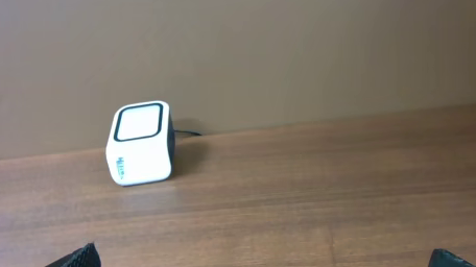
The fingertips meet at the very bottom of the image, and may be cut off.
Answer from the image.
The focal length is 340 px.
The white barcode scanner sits 0.438m from the gripper's fingertips.
